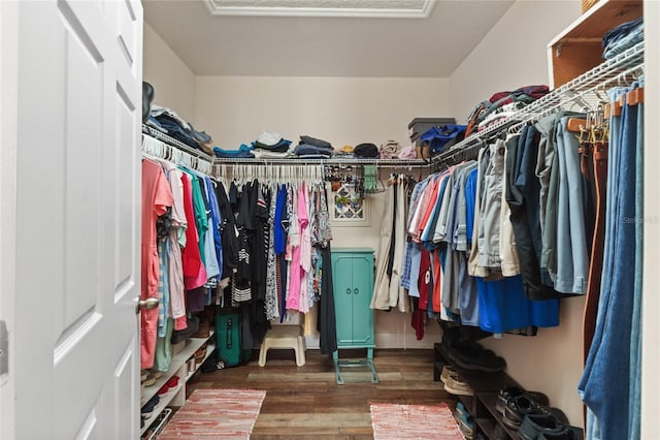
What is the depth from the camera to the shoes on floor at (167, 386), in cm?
197.6
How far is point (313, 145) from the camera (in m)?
2.650
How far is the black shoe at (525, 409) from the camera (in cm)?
145.1
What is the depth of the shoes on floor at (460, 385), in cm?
198.4
